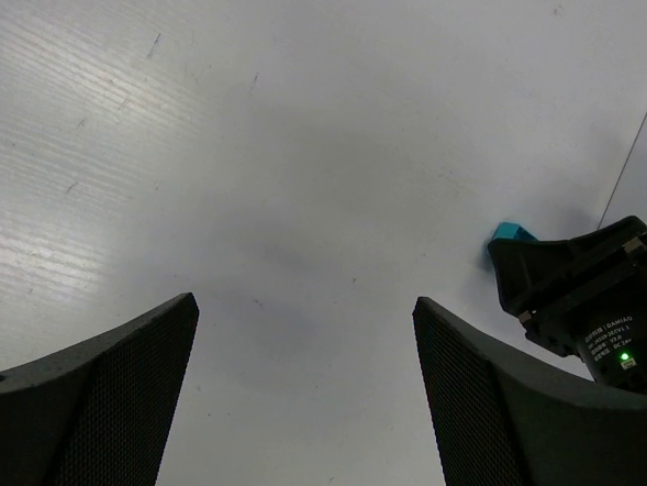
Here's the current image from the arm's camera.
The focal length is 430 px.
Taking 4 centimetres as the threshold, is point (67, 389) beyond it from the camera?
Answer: yes
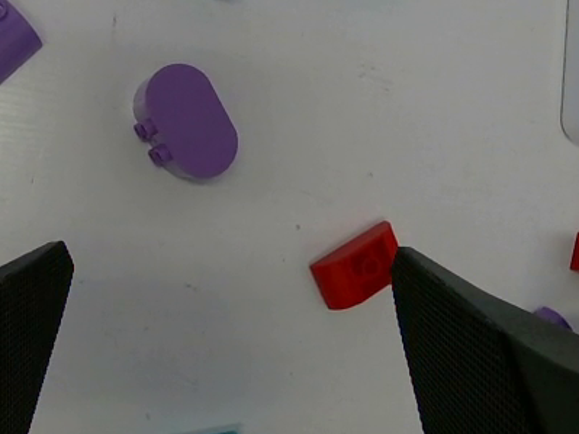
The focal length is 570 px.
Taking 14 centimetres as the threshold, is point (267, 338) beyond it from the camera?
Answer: yes
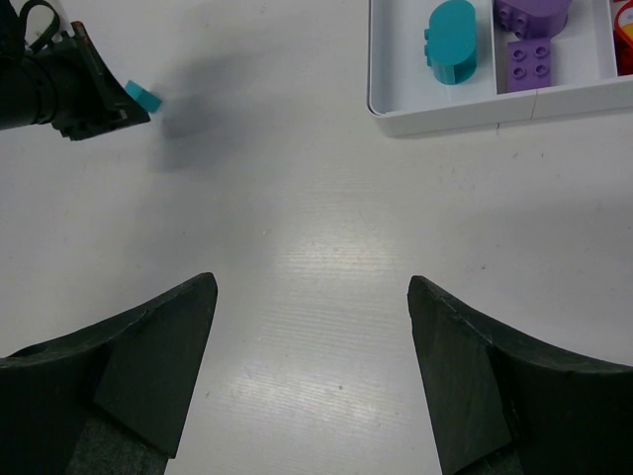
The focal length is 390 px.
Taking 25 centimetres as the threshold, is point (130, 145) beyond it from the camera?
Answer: yes
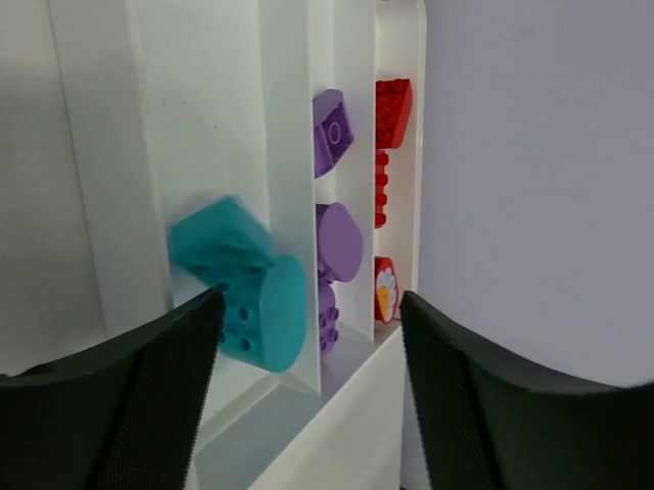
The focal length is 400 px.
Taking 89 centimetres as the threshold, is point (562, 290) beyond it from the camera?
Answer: no
